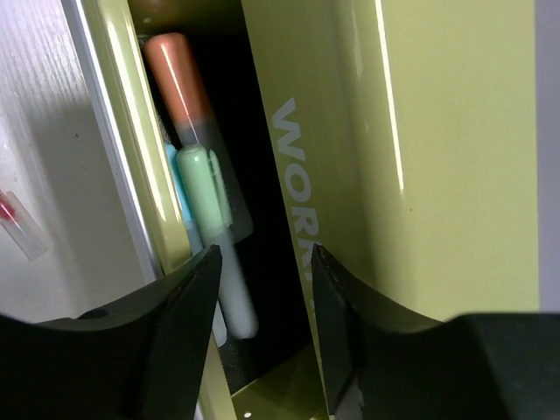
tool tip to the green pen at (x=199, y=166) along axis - 43 millimetres.
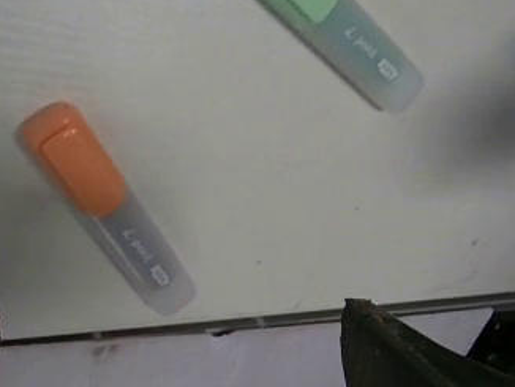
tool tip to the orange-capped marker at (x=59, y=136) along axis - 94 millimetres.
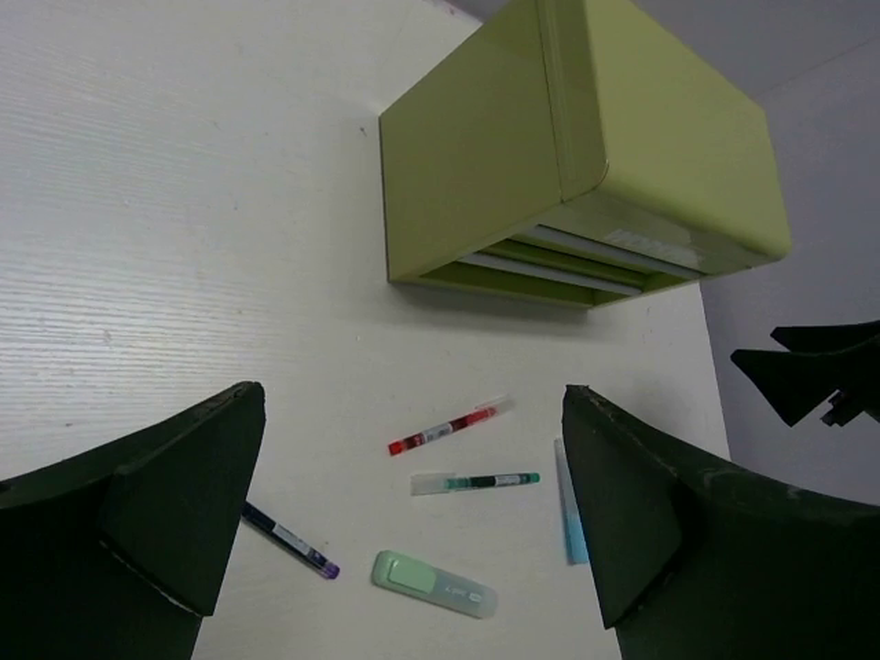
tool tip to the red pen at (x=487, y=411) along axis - 169 millimetres.
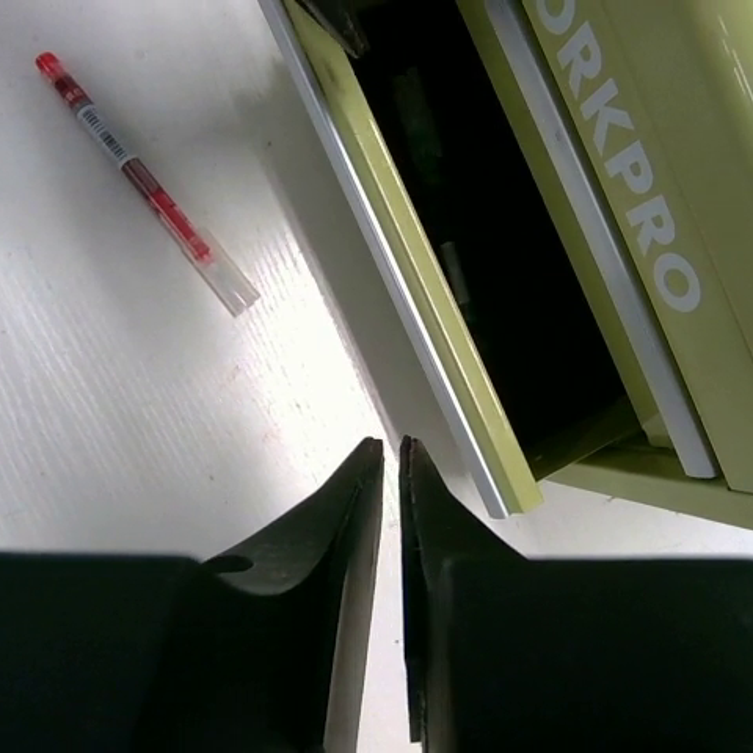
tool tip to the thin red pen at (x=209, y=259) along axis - 145 millimetres.
